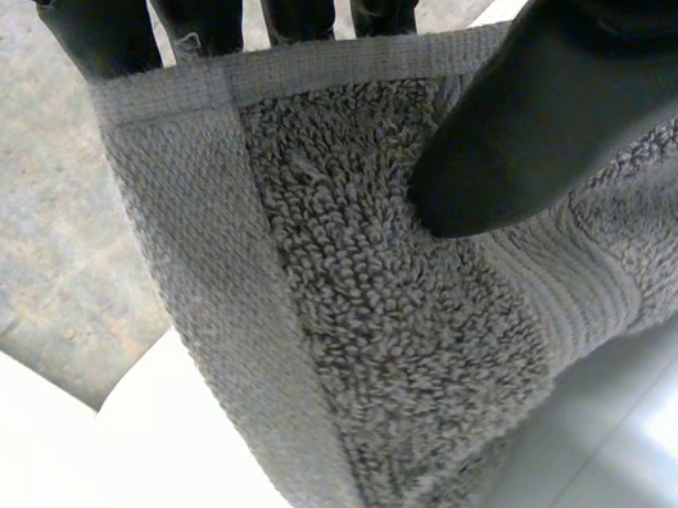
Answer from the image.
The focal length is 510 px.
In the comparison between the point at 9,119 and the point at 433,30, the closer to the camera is the point at 9,119.
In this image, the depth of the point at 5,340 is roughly 23.4 in.
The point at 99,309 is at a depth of 24.6 in.
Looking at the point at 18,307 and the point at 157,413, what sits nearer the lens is the point at 157,413.
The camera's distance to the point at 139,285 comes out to 25.0 in.
